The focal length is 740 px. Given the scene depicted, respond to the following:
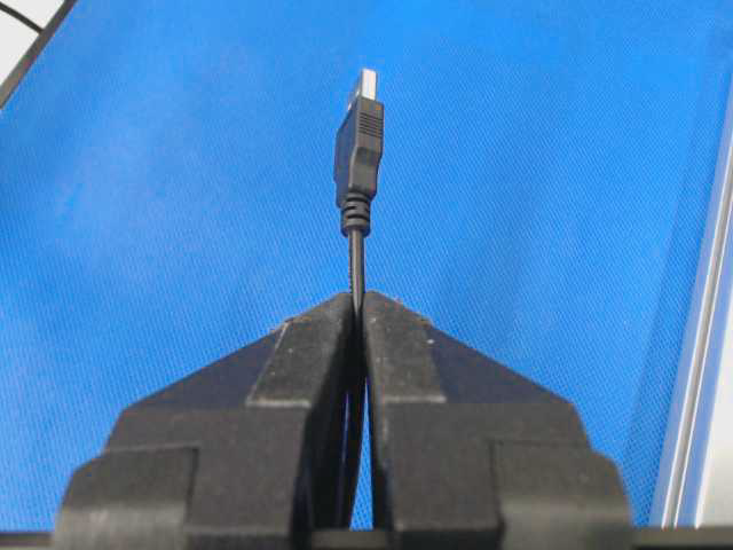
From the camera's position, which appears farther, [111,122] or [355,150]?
[111,122]

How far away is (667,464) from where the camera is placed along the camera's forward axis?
0.21m

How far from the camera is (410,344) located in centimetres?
11.0

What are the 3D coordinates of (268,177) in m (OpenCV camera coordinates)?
(-0.032, -0.038, 0.258)

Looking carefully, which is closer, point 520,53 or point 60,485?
point 60,485

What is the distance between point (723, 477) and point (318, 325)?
0.12 metres

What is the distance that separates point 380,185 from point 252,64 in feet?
0.23

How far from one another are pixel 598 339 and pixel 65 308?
16.9 centimetres

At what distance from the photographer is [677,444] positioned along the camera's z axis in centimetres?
20.7

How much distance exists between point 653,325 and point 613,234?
3.4cm

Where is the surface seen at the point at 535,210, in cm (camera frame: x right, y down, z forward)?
(6.0, -2.6, 25.6)

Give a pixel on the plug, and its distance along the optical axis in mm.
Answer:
(361,143), 166 mm

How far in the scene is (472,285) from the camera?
0.798 feet

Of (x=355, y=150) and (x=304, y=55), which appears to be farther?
(x=304, y=55)

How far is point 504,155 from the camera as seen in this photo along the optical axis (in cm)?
26.6

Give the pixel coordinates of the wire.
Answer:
(356, 246)

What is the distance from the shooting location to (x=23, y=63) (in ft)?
0.92

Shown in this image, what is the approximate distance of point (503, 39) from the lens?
289 mm

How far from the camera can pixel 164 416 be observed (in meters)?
0.08
